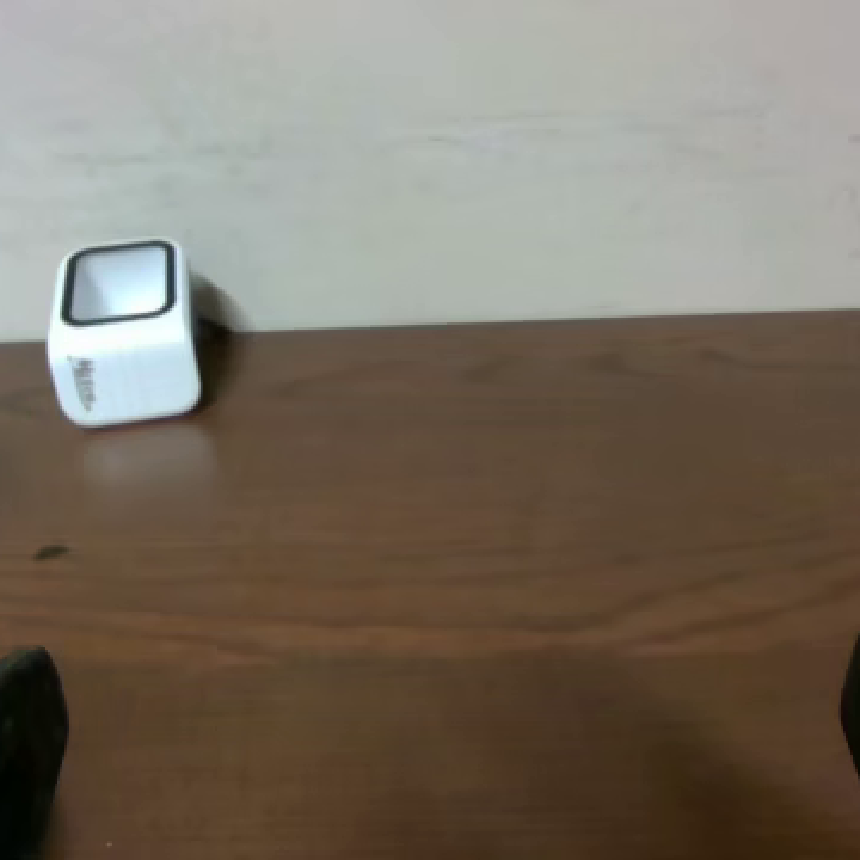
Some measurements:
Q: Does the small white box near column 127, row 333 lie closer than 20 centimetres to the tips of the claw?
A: no
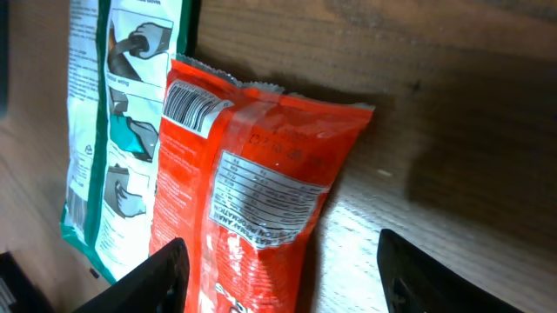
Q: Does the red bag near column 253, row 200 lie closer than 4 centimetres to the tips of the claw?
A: yes
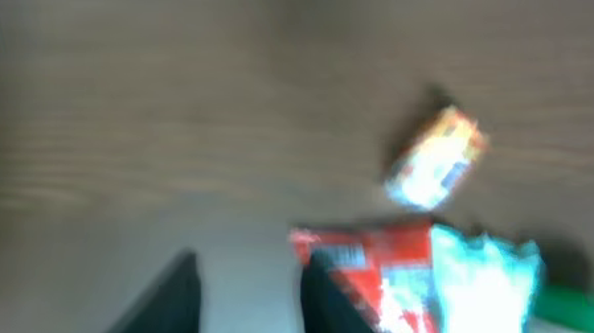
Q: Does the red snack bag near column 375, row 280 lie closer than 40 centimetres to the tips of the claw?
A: yes
